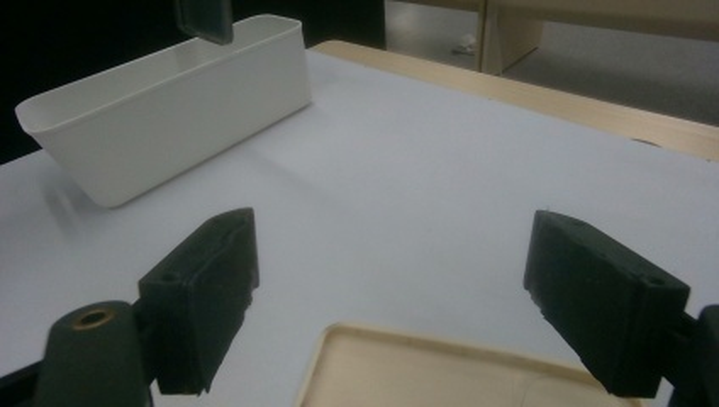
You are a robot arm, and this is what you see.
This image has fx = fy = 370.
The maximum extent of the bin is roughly 259 mm.
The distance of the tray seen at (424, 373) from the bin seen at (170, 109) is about 315 mm.
